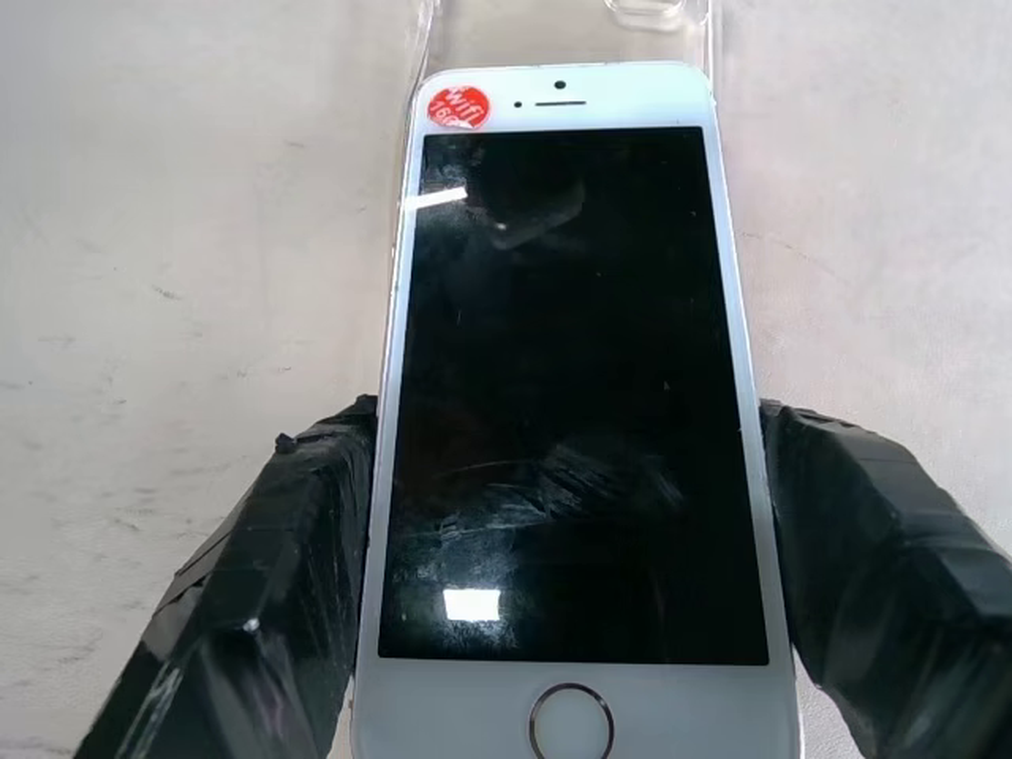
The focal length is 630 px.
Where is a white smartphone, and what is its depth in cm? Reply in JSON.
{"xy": [574, 601], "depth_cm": 8.2}
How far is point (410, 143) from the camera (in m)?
0.119
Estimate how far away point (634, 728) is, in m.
0.076
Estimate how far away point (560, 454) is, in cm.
9.0
